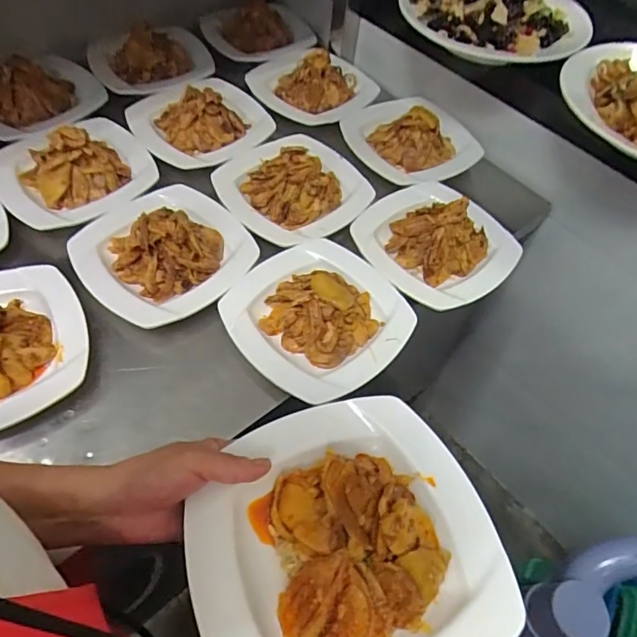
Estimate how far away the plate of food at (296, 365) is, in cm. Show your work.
Edge pixels: (258, 264), (373, 378)
Actual size: about 19.7 cm
Size in pixels = sqrt((373 - 258)^2 + (378 - 264)^2) = 162 px
Focal length: about 480 px
Depth = focal length * actual size / size in pixels = 480 * 19.7 / 162 = 58.4 cm
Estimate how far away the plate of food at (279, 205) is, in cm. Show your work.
Edge pixels: (252, 149), (335, 232)
Actual size: about 16.0 cm
Size in pixels = sqrt((335 - 252)^2 + (232 - 149)^2) = 117 px
Depth = focal length * actual size / size in pixels = 480 * 16.0 / 117 = 65.6 cm
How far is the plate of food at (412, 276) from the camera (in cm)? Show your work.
Edge pixels: (379, 199), (489, 293)
Actual size: about 18.6 cm
Size in pixels = sqrt((489 - 379)^2 + (293 - 199)^2) = 145 px
Depth = focal length * actual size / size in pixels = 480 * 18.6 / 145 = 61.6 cm
